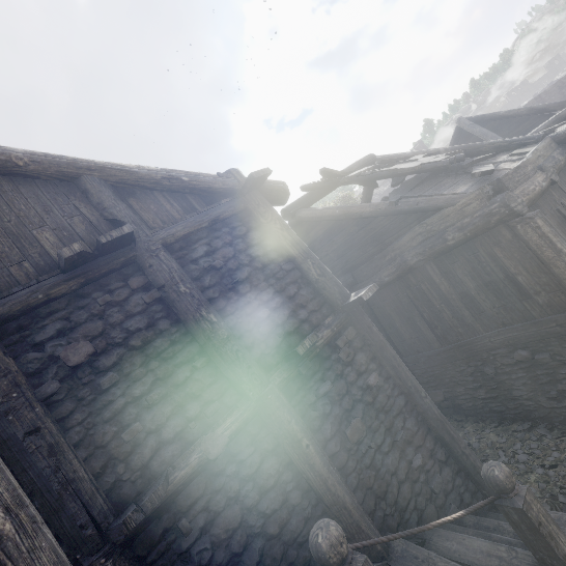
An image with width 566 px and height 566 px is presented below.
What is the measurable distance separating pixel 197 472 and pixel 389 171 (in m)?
7.76

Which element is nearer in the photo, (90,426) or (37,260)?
(90,426)

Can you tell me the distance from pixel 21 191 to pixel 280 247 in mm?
4144

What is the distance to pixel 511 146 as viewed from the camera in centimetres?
990

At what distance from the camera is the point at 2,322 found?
12.4ft

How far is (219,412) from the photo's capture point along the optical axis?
4.56 metres

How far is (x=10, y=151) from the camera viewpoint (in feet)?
14.7

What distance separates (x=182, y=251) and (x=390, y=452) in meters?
4.76

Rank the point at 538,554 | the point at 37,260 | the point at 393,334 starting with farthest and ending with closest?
1. the point at 393,334
2. the point at 37,260
3. the point at 538,554

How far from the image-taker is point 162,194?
5640 millimetres

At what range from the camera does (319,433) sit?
510 cm

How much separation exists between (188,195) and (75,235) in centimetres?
201

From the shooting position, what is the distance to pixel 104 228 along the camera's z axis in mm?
4863

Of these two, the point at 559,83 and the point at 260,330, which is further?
the point at 559,83

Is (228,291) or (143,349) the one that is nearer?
(143,349)

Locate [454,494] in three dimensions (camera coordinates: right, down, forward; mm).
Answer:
(2945, 3651, 6001)

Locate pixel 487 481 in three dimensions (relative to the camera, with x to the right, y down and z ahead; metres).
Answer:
(2.13, 2.07, 3.64)

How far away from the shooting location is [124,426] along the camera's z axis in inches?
158

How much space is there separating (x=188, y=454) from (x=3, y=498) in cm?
259

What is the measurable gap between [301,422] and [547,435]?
6014 mm

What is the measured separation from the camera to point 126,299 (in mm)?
4641

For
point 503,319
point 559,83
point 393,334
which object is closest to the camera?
point 503,319

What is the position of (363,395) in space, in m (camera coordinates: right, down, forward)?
(1.35, 1.90, 5.76)
